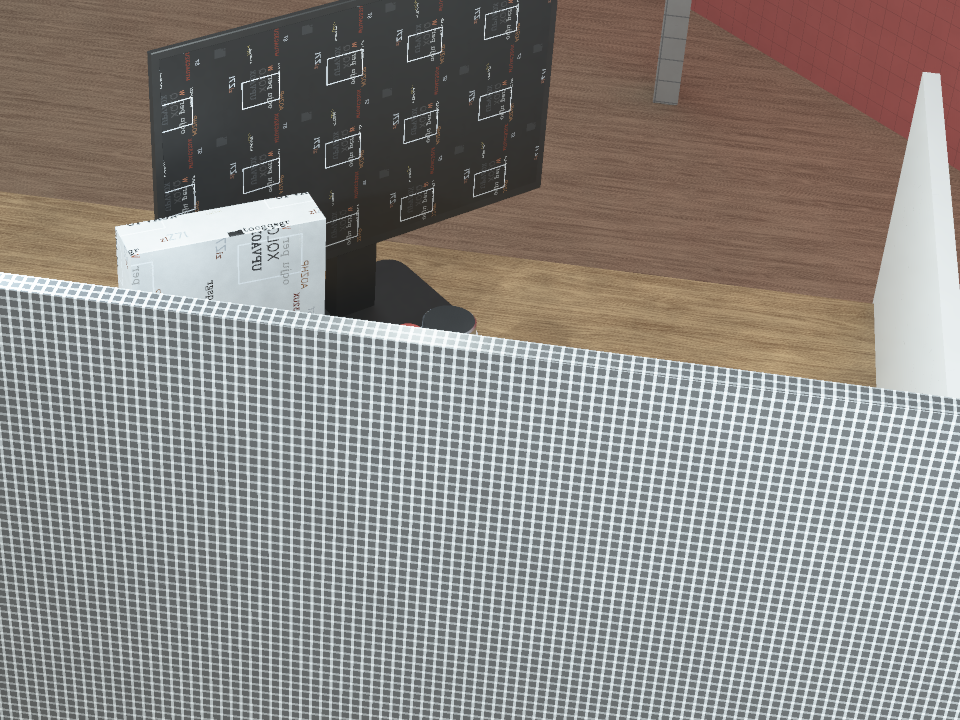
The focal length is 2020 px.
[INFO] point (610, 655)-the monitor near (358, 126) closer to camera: Point (610, 655).
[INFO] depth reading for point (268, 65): 2.12 m.
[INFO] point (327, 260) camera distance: 2.37 m.
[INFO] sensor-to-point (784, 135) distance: 4.69 m.
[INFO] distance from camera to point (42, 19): 4.93 m.
